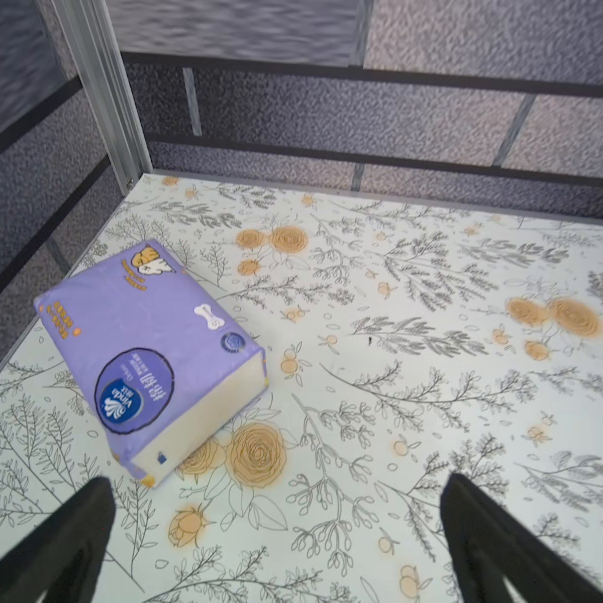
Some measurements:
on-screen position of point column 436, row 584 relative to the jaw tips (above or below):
Below.
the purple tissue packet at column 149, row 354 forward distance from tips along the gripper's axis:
102 mm.
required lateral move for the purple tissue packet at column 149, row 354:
Left.
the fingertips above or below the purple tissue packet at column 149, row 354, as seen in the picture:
Below.
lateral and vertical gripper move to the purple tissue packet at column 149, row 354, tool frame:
Left by 71 mm; down by 29 mm.
